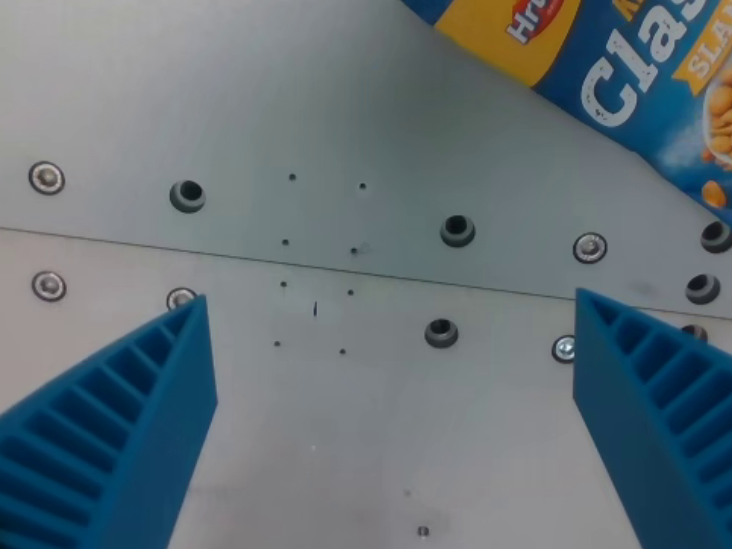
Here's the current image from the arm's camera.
Which one is more distant from the lens: the surface at (534, 126) or the surface at (337, 411)? the surface at (337, 411)
does the grey metal table plate at (197, 43) sit further than 0.26 meters away from the lens yes
Give me the depth of the surface at (358, 531). Roughly is fine. ~0.56 meters
How far does the surface at (408, 100) lie from the point of view of this shot? Roughly is fine. ~0.45 meters
How far does the surface at (522, 343) lie from the point of view of this shot? Roughly is fine. ~0.51 meters
What's the z-distance of the surface at (587, 207) from the camera? Roughly is fine. ~0.47 meters
please estimate depth for the surface at (140, 290)
Roughly is fine. ~0.50 meters
